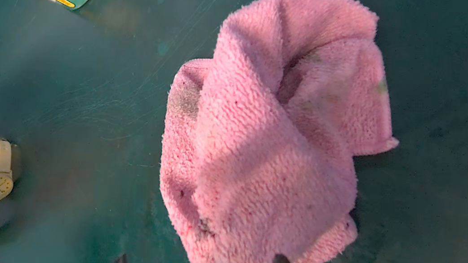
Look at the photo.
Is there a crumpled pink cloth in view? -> yes
